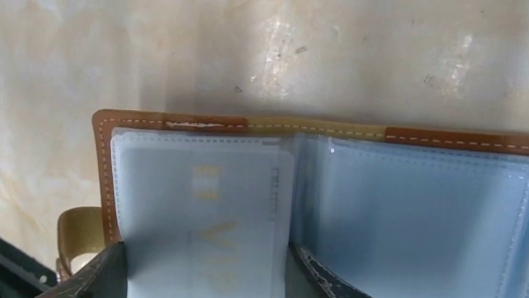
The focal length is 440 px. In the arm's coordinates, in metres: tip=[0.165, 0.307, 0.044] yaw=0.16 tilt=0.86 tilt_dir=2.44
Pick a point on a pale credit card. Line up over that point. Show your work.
Pale credit card: at (201, 184)
Where the gripper would land: (209, 252)
Error right in the picture ≈ 0.000 m
Error up in the picture ≈ 0.024 m
Picture right, in the arm's axes = (cos(yaw), sin(yaw)) = (cos(0.16), sin(0.16)) = (0.987, 0.159)
Picture up, in the arm's axes = (-sin(yaw), cos(yaw)) = (-0.159, 0.987)
Move = error right × picture right + error up × picture up = 0.000 × (0.987, 0.159) + 0.024 × (-0.159, 0.987) = (-0.004, 0.024) m
New position = tip + move = (0.165, 0.307) + (-0.004, 0.024) = (0.161, 0.331) m
Length of the move = √((-0.004)² + 0.024²) = 0.024 m
Lined up before moving (within 0.02 m)? 0.024 ≥ 0.02, so no
